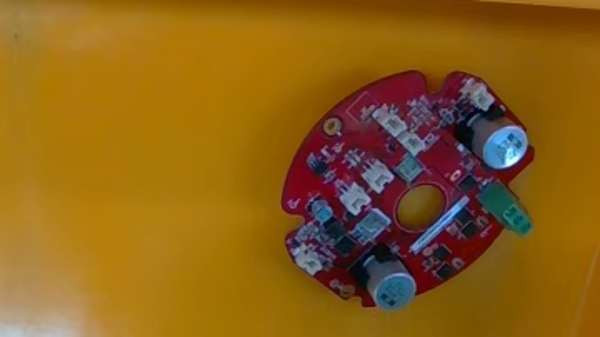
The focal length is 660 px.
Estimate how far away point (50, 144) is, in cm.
23.2
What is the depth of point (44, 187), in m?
0.237
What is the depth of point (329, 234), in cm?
23.4
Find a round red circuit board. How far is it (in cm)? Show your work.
Location: (352, 181)
Opposite edges: (290, 255), (515, 115)
Apparent span = √((515 - 290)² + (255 - 115)²) = 265 px
Actual span ≈ 9.1 cm
Depth = focal length · actual span / apparent span = 660 · 9.1 / 265 = 22.7 cm
